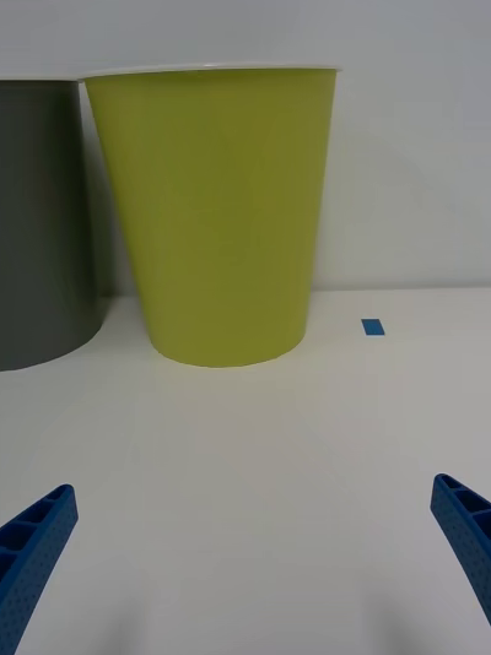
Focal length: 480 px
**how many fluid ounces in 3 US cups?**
24 fluid ounces

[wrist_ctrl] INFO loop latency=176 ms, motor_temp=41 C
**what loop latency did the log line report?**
176 ms

**How far away does the light green bin at pixel (217, 206) sit from the point where this was shot?**
approx. 0.356 m

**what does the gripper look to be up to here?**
The open, empty gripper is facing two bins, maybe to put something in or pick something up, but the exact task isn't clear.

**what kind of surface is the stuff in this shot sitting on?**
It's all on a plain, smooth white surface with a pale wall behind it.

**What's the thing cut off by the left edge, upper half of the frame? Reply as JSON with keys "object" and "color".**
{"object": "bin", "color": "dark gray"}

